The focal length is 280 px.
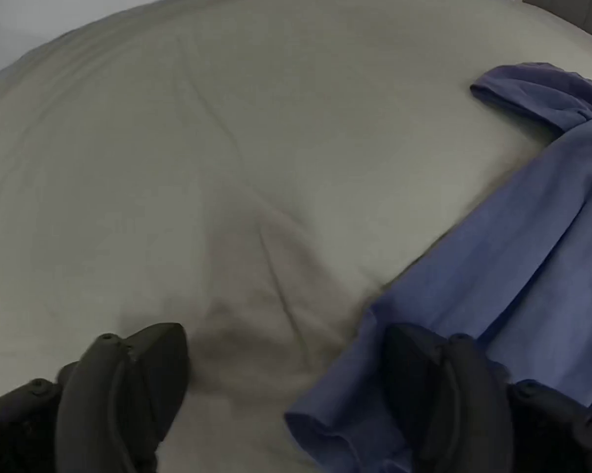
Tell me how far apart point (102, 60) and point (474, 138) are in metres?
0.44

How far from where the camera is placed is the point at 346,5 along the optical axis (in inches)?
12.35

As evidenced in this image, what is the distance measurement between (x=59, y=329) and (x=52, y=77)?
422mm

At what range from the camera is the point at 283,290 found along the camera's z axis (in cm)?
12.1

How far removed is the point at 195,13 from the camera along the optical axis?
1.092 ft

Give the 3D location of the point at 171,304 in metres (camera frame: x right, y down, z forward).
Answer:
(-0.057, 0.033, 0.119)

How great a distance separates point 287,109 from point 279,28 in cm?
17.6

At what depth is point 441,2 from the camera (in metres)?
0.36

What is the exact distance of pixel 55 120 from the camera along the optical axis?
0.20 m

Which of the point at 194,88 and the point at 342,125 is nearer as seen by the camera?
the point at 342,125

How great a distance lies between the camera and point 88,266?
12.7 cm

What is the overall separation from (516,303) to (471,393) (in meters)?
0.08

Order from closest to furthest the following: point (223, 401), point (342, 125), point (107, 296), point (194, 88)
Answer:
point (223, 401), point (107, 296), point (342, 125), point (194, 88)

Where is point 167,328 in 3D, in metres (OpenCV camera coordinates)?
(-0.052, 0.039, 0.104)

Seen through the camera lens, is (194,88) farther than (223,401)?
Yes

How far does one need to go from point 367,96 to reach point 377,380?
0.18m

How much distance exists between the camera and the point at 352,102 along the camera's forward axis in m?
0.18

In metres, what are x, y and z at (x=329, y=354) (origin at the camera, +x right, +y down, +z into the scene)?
(0.014, 0.048, 0.107)

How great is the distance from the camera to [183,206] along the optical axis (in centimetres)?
14.4

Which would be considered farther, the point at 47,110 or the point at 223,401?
the point at 47,110

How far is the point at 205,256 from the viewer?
130mm

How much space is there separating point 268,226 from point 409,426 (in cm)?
10.5

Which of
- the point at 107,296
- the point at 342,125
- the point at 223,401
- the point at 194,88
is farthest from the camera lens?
the point at 194,88
